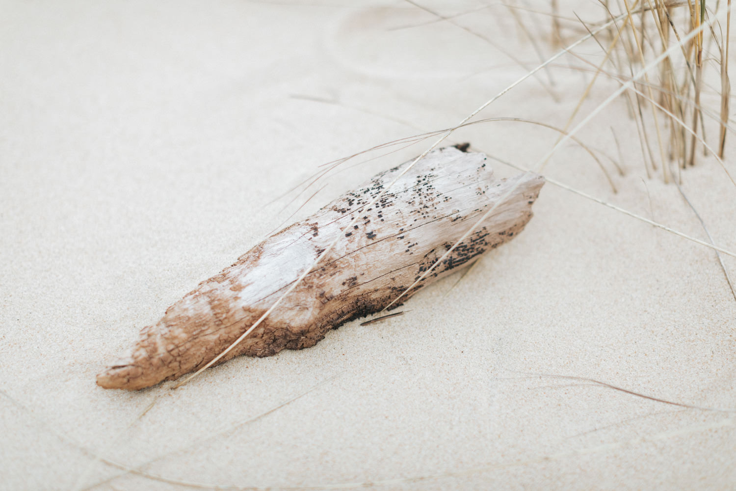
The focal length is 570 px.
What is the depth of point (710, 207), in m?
0.40
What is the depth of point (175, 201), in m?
0.42
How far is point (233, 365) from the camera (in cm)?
32.5
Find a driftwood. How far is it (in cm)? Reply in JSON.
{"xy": [340, 272], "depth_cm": 31.9}
